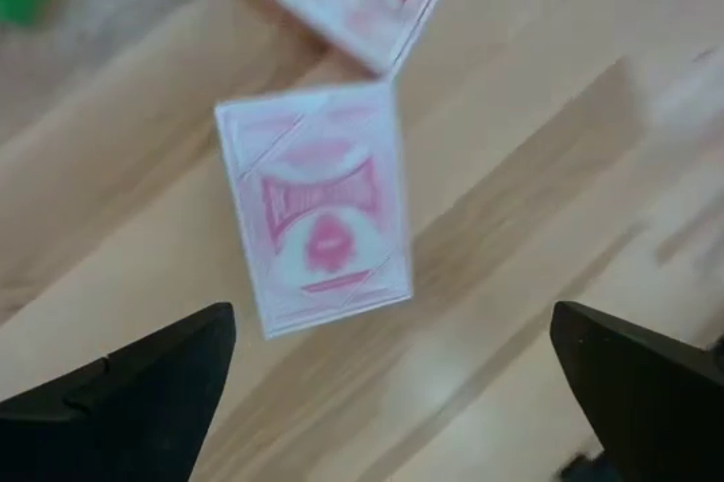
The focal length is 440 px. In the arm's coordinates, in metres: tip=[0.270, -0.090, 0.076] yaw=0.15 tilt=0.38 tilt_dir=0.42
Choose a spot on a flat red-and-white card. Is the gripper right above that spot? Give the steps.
Flat red-and-white card: at (315, 205)
Where the gripper would land: (325, 253)
Offset right in the picture ~ -0.003 m
Offset up in the picture ~ 0.020 m
Picture right, in the arm's axes = (cos(yaw), sin(yaw)) = (cos(0.15), sin(0.15)) = (0.989, 0.149)
Picture up, in the arm's axes = (-sin(yaw), cos(yaw)) = (-0.149, 0.989)
Move = offset right * picture right + offset up * picture up = -0.003 * (0.989, 0.149) + 0.020 * (-0.149, 0.989) = (-0.006, 0.019) m
Target = tip + move = (0.270, -0.090) + (-0.006, 0.019) = (0.264, -0.071) m
Distance to move = sqrt((-0.006)**2 + 0.019**2) = 0.01992 m
Lined up (within 0.02 m)? 0.01992 < 0.02, so yes
